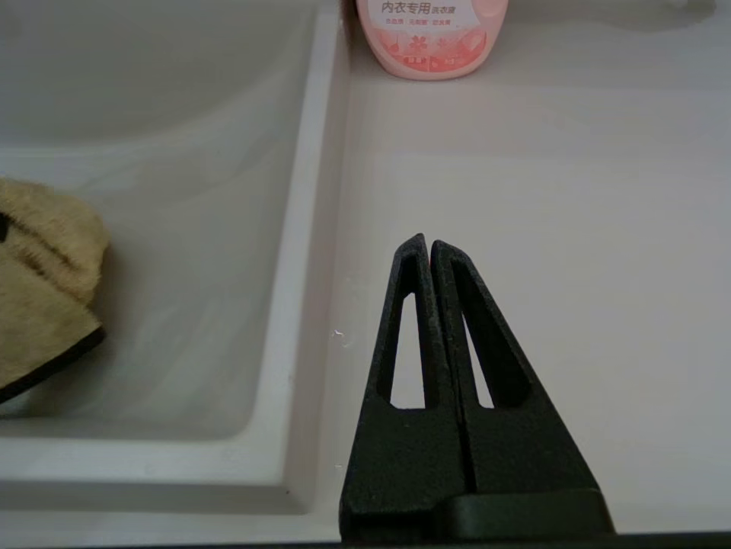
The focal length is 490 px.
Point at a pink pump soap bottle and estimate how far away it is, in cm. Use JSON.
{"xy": [430, 36], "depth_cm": 35.1}
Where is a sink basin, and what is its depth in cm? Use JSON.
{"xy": [156, 105], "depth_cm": 40.3}
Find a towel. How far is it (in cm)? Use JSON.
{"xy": [1, 300], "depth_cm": 24.3}
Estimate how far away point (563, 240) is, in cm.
31.0
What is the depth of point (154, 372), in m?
0.31
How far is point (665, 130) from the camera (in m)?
0.36
